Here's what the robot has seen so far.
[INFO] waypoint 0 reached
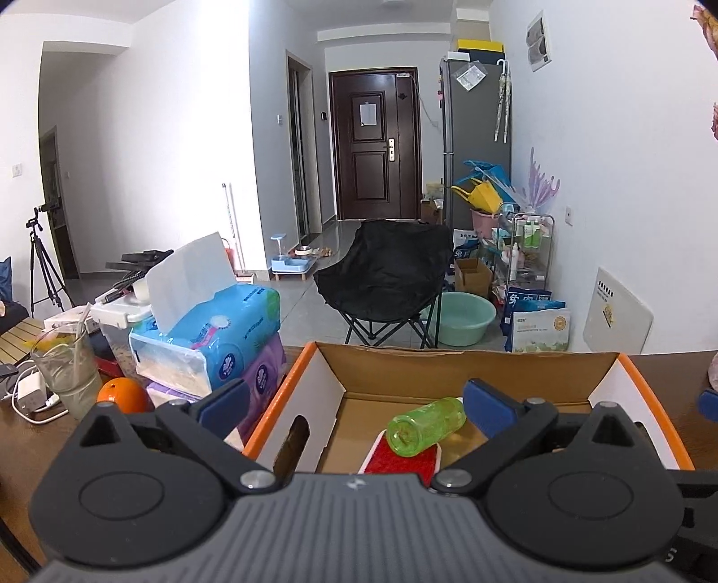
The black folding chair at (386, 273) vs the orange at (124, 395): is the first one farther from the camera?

yes

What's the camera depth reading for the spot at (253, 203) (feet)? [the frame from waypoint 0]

about 7.9 feet

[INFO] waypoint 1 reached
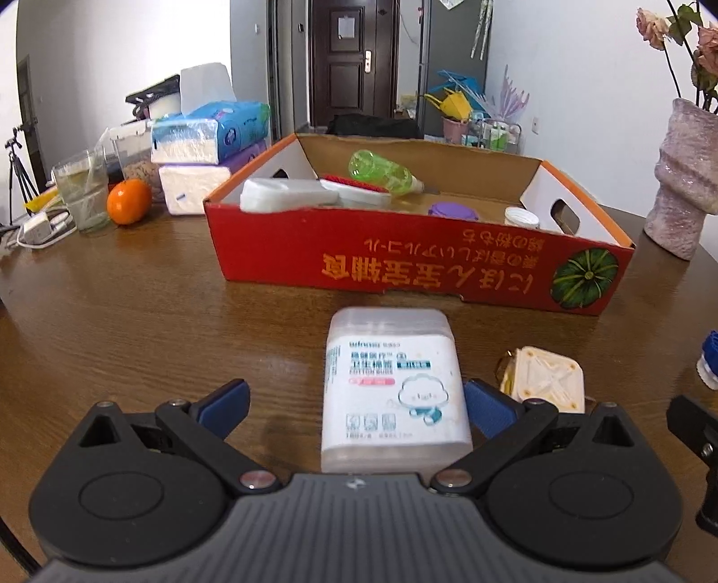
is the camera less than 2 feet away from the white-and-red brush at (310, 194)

yes

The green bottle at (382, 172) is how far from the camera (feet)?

about 1.0 feet

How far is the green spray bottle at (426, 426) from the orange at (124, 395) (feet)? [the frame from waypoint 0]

about 1.0 feet

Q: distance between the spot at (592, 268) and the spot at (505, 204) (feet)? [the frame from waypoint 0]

about 2.8 feet

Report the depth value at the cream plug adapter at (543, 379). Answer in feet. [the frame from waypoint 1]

about 0.5 feet

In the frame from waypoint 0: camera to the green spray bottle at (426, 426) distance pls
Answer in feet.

about 0.7 feet

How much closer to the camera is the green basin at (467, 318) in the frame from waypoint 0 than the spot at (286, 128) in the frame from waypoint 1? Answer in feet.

5.3 feet

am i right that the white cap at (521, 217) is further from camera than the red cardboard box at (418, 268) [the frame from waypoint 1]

yes

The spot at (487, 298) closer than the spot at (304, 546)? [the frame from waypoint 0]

no

